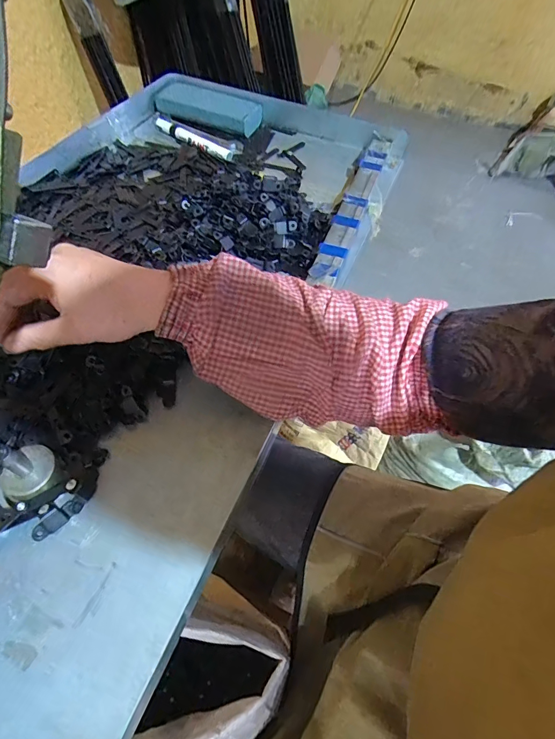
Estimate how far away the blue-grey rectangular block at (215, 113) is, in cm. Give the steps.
Endpoints: (157, 94), (262, 121)
True size ≈ 16.7 cm
Apparent size = √((262 − 157)² + (121 − 94)²) = 108 px
Focal length ≈ 400 px
Distance from the camera = focal length × true size / apparent size = 400 × 16.7 / 108 = 61.9 cm
